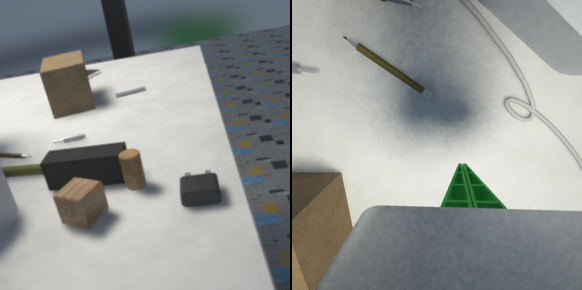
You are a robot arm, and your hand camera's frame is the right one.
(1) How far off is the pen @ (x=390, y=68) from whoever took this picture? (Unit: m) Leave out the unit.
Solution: 0.176
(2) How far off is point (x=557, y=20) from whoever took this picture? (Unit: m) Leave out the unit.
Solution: 0.117
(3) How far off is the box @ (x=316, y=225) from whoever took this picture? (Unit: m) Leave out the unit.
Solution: 0.177
